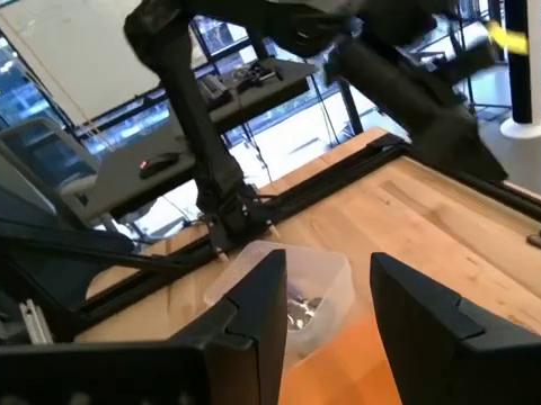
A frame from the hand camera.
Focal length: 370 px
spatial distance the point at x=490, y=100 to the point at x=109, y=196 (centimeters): 254.4
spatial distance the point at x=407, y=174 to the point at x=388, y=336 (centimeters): 63.6
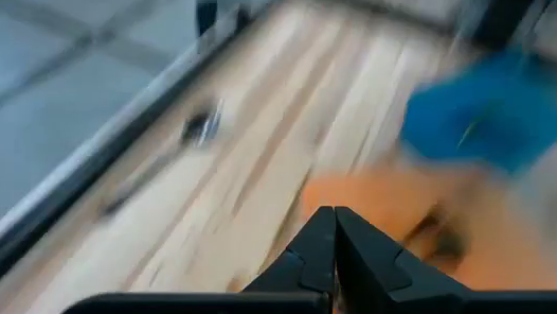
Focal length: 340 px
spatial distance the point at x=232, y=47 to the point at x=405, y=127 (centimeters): 27.5
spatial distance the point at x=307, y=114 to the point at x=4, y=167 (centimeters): 147.2
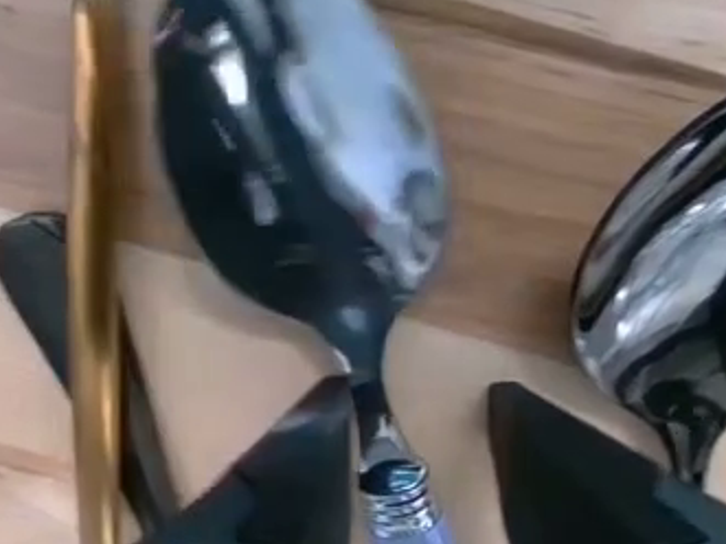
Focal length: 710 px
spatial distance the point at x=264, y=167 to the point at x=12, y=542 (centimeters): 9.4
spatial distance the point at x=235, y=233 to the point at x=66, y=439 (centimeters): 5.7
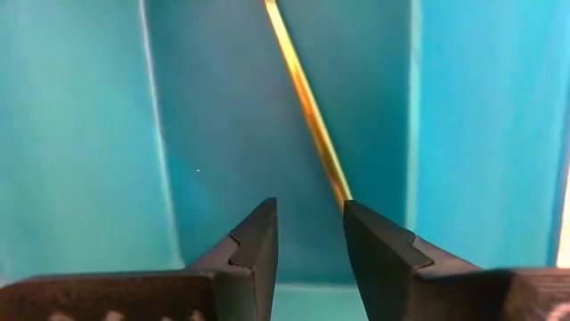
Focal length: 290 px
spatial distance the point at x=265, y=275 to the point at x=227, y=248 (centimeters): 1.2
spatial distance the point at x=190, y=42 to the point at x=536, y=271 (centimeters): 13.0
